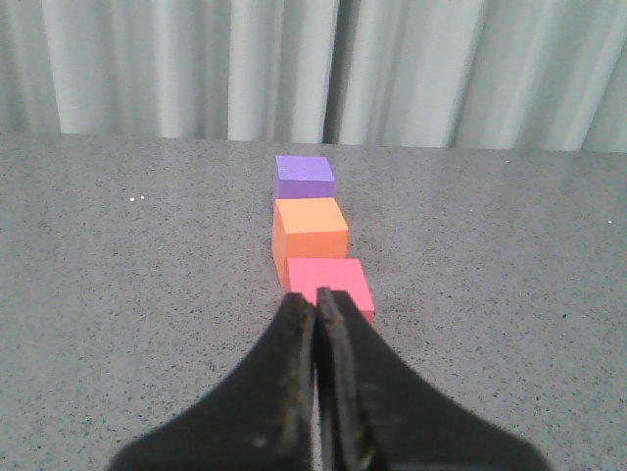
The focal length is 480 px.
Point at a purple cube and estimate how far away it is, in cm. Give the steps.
Location: (301, 177)
Opposite edges: (275, 177), (333, 177)
Size in pixels = 333 - 275 = 58 px
Real size ≈ 6.3 cm
Distance = focal length * real size / size in pixels = 480 * 6.3 / 58 = 52.1 cm
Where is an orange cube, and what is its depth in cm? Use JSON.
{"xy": [310, 225], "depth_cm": 43.0}
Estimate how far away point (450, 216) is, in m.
0.592
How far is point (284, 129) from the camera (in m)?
0.752
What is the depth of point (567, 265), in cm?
52.6
